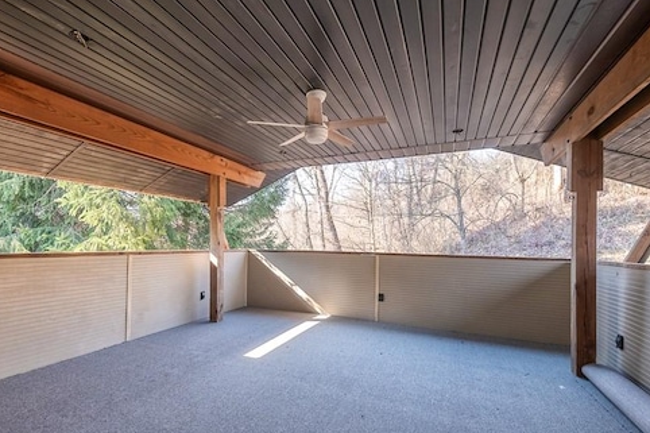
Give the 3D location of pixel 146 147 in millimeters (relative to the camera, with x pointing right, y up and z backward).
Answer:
(-2019, 771, -3666)

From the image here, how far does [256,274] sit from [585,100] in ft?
16.7

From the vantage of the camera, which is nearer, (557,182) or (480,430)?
(480,430)

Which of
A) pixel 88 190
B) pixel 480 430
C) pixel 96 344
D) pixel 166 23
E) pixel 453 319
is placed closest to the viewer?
pixel 166 23

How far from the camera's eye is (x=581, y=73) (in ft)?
8.84

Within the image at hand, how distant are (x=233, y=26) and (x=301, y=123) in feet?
5.52

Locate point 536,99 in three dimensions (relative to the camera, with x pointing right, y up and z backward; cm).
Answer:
(184, 104, -319)

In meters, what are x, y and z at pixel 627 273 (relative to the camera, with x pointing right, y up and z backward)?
(2.57, -0.48, -3.21)

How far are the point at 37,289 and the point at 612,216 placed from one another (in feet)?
36.8

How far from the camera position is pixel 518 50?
238 cm

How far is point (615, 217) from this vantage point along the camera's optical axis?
29.1 ft

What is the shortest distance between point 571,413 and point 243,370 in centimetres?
261

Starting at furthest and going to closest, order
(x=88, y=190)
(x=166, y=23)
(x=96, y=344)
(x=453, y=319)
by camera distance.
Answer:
(x=88, y=190)
(x=453, y=319)
(x=96, y=344)
(x=166, y=23)

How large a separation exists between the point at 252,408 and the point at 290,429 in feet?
1.29

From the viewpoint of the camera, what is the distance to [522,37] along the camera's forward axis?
2207 millimetres

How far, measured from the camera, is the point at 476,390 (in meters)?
2.99

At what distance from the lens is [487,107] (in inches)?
134

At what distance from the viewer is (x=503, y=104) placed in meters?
3.33

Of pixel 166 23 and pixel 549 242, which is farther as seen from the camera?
pixel 549 242

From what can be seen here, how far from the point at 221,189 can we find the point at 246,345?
7.62 feet

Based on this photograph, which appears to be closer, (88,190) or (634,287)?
(634,287)

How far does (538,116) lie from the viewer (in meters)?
3.63

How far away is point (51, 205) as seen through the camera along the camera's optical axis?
743 centimetres
